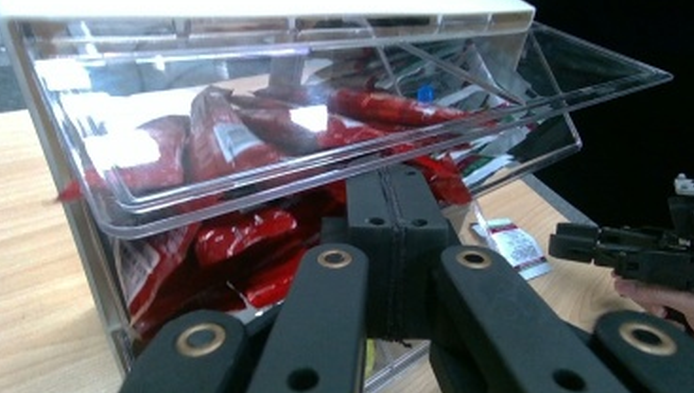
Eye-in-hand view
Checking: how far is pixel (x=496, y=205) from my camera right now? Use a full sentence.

In this image, the depth of pixel (x=496, y=205) is roughly 524 mm.

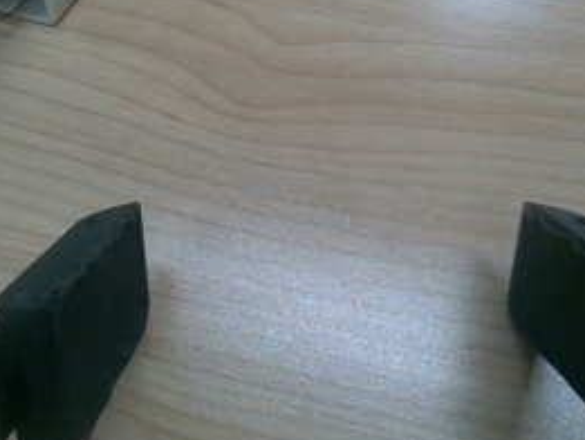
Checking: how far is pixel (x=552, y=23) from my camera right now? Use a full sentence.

In this image, the depth of pixel (x=552, y=23) is roughly 145 mm.

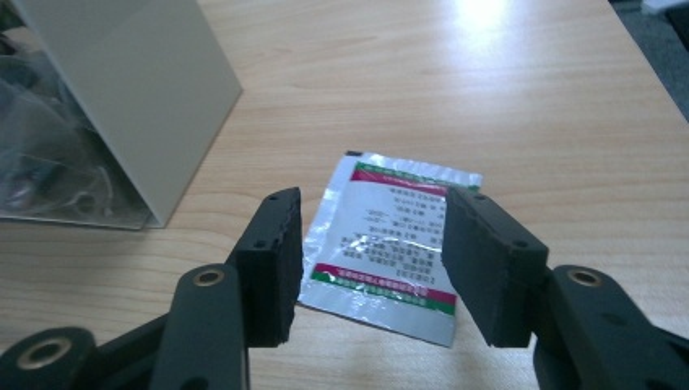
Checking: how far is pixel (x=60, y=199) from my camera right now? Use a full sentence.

In this image, the depth of pixel (x=60, y=199) is roughly 156 mm.

